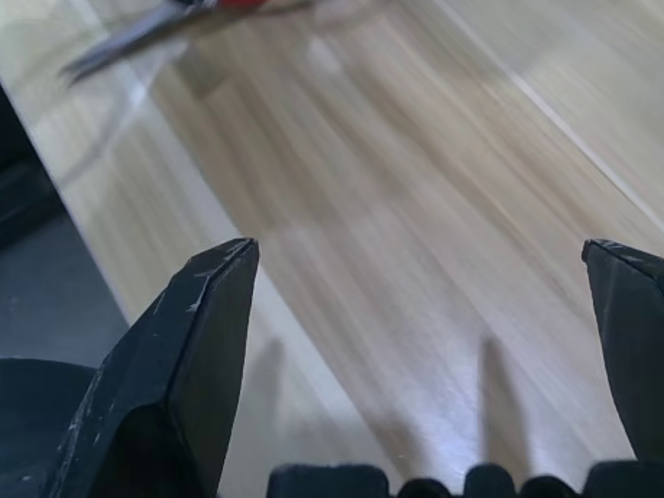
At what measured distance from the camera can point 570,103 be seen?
236 mm

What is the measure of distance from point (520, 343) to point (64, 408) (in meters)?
0.29

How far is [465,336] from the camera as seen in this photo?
203mm

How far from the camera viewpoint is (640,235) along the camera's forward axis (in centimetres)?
21.1

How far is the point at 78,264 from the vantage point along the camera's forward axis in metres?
0.89

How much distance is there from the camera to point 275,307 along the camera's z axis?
215 mm

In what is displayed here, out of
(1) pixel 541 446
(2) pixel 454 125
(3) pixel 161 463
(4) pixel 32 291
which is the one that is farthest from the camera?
(4) pixel 32 291

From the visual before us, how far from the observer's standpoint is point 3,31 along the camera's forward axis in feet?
0.93

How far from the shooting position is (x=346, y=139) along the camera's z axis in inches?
9.46

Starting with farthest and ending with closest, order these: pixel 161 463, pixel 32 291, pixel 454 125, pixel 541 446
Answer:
pixel 32 291, pixel 454 125, pixel 541 446, pixel 161 463

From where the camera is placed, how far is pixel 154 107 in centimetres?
25.6

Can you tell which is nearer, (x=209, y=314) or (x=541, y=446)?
(x=209, y=314)

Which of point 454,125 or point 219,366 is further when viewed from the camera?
point 454,125

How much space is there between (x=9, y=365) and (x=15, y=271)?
1.973 ft

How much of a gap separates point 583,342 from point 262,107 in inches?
6.35

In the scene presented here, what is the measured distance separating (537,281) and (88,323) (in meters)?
0.78

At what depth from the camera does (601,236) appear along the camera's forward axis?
0.21 meters

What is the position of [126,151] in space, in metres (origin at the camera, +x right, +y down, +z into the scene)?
(-0.086, -0.042, 0.249)

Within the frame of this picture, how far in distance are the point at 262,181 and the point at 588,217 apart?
130 mm

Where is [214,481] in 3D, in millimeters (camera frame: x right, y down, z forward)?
(-19, 38, 97)

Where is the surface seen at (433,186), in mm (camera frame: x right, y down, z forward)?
(41, -26, 228)

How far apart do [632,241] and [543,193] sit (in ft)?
0.12

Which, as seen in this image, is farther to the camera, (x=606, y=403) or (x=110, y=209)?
(x=110, y=209)
